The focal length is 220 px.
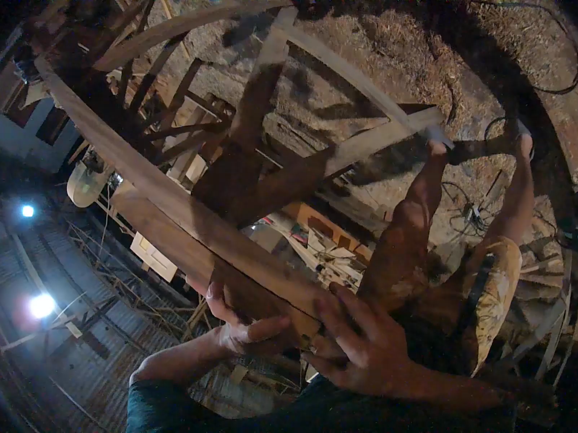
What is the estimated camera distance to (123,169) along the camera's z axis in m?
0.208

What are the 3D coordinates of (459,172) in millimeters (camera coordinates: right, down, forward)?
(799, -211, 802)

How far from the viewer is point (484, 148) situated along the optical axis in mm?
609

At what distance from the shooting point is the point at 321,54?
0.488 meters

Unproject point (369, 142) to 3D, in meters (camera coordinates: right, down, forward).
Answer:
(0.196, -0.184, 0.500)

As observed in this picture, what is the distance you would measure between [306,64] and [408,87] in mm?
494

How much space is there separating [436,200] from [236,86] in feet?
4.693

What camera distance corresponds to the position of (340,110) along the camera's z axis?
1.032 metres

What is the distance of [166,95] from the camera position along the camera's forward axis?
2.309 m

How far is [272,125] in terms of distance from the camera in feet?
5.116

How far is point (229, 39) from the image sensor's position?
0.957 metres

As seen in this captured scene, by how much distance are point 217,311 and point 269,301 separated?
0.182 ft

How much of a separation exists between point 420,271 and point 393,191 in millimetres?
1068

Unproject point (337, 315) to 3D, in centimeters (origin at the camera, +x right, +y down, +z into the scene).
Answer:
(5.1, 10.4, 21.3)

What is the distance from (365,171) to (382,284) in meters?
0.988

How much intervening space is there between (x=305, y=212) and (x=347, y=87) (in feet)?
3.163

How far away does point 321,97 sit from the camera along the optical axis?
1015 mm

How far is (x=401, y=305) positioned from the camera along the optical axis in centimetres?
37.7
